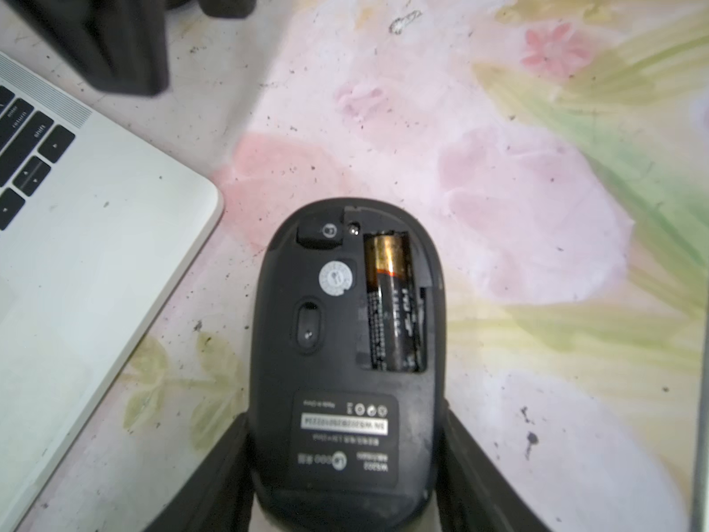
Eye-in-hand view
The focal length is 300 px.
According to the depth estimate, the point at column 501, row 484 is 7 cm from the camera.
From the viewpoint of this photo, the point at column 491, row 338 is 11 cm away.
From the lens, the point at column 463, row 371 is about 11 cm away.
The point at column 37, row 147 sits 15 cm from the camera.
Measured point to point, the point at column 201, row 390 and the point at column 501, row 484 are 11 cm apart.
